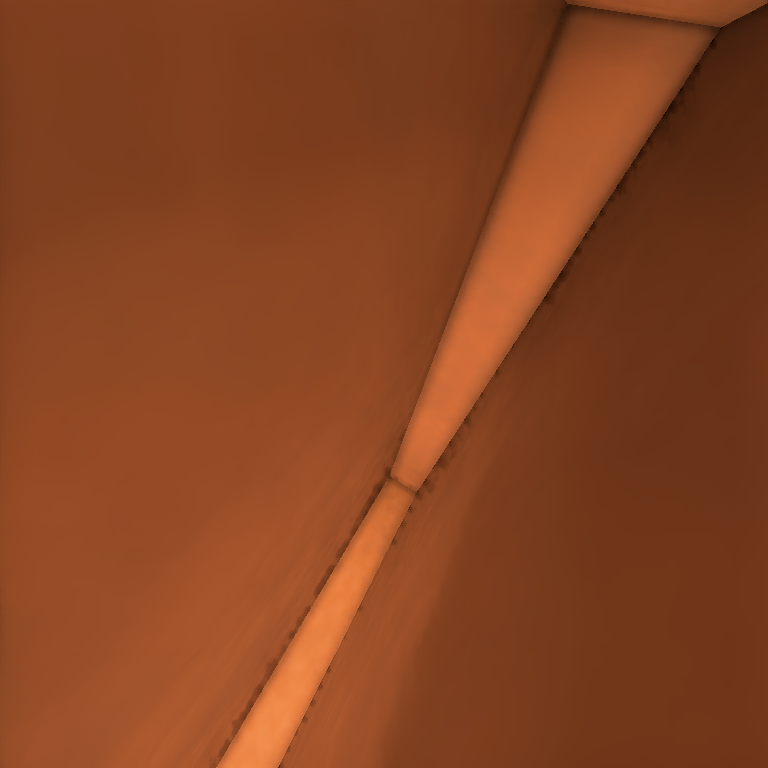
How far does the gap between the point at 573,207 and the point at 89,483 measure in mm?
581

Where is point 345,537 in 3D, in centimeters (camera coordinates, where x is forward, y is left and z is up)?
(94.1, 12.6, -50.4)

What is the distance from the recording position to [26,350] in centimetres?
6.8

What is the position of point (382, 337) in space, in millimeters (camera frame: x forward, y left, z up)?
(299, 2, 49)

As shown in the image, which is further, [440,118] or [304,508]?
[304,508]

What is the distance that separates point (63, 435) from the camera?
84mm

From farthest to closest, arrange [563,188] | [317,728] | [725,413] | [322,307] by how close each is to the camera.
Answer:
[317,728]
[563,188]
[322,307]
[725,413]

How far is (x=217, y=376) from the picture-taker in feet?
0.41

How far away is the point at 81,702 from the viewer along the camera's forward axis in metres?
0.15

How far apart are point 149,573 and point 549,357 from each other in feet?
1.04

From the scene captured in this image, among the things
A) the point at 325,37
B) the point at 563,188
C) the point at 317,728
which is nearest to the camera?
the point at 325,37

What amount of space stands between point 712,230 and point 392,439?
0.73 meters

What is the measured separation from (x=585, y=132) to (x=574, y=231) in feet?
0.39

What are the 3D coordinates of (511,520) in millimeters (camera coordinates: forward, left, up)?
(155, -69, -74)

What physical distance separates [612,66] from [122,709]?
737mm

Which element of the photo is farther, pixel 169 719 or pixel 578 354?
pixel 169 719

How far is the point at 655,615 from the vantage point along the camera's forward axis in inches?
2.37

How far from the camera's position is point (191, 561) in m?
0.18

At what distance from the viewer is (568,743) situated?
0.06 metres

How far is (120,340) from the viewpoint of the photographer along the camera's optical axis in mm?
85

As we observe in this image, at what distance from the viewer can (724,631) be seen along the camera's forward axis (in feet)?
0.16

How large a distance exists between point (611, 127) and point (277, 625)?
97.3 cm

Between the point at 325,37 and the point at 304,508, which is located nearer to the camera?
the point at 325,37
